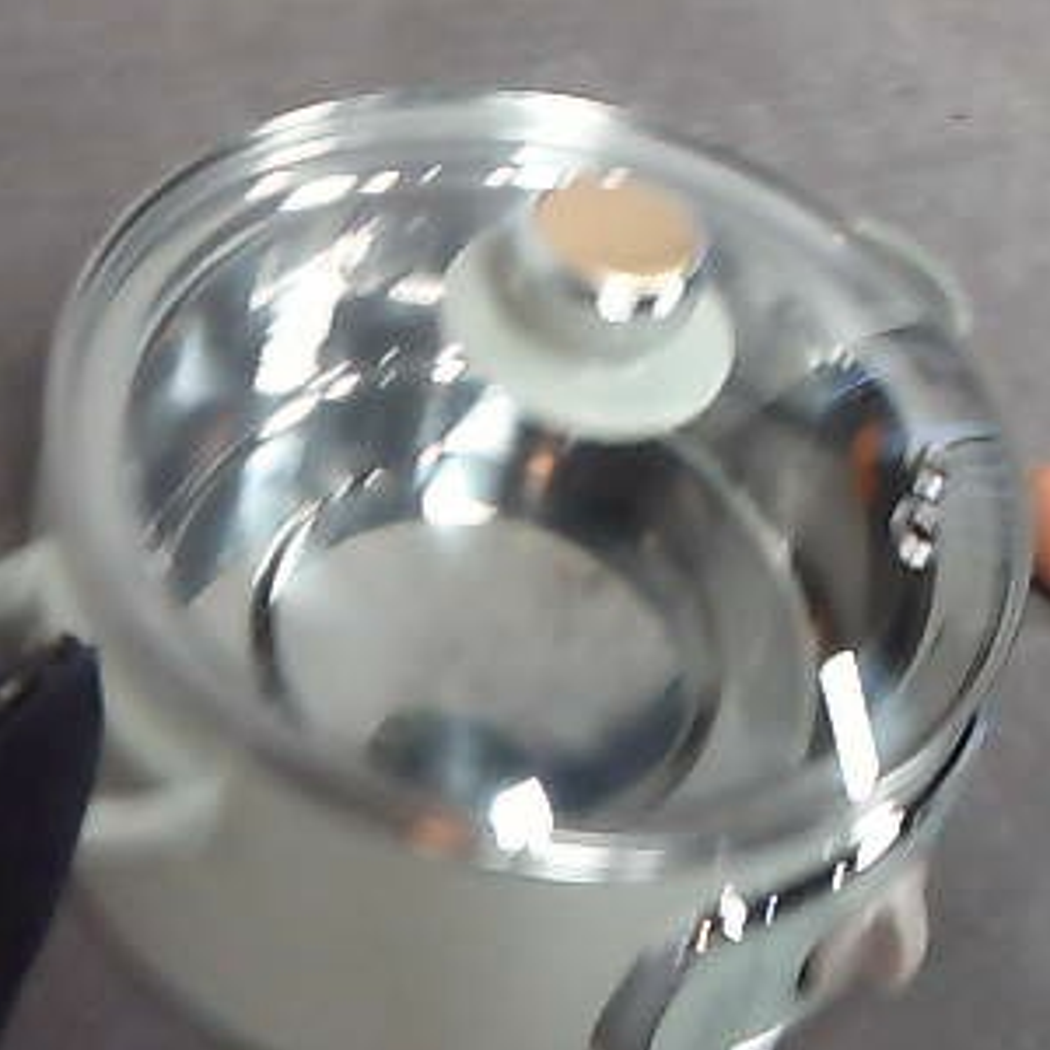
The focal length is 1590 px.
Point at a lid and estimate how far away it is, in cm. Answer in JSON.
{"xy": [512, 463], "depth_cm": 50.3}
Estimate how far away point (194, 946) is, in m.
0.36
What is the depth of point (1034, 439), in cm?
63.4
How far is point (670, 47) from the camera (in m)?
0.77
